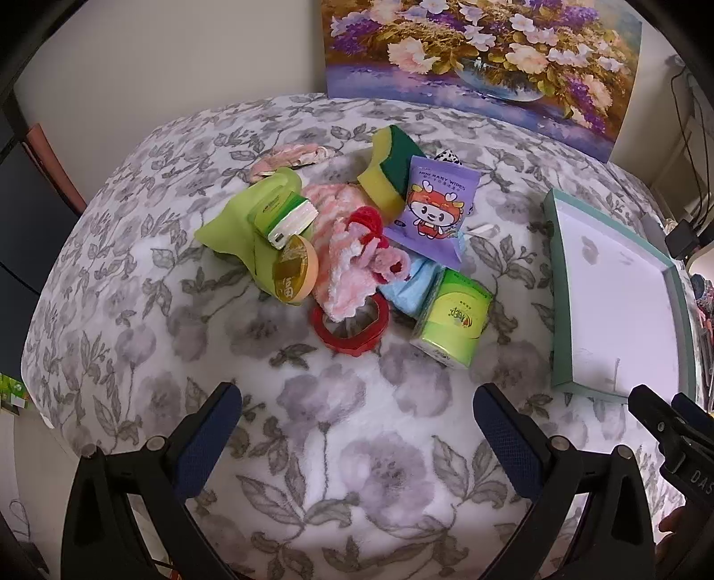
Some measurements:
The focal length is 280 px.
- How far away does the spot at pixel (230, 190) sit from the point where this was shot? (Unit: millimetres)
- 296 mm
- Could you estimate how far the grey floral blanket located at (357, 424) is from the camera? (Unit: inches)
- 7.2 in
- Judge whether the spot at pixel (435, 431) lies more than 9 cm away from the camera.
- yes
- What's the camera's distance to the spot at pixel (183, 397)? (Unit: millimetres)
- 193 mm
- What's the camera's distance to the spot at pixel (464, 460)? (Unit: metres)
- 0.167 m
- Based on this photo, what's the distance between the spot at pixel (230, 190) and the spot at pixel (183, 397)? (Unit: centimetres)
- 24.7 cm
